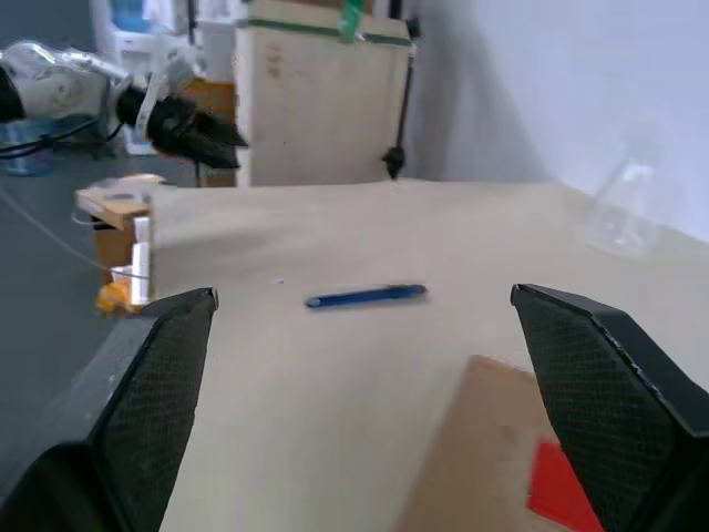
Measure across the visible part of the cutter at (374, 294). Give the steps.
True size ≈ 12.2 cm
Endpoints: (304, 302), (426, 289)
Size in the image = √((426 - 304)² + (302 - 289)²) = 123 px
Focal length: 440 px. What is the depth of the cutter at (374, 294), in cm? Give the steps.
Depth = focal length × true size / size in the image = 440 × 12.2 / 123 = 43.6 cm
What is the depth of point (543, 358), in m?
0.090
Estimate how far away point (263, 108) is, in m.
1.002
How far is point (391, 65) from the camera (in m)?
1.050
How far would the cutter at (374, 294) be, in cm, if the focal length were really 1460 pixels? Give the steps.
Depth = focal length × true size / size in the image = 1460 × 12.2 / 123 = 144.8 cm
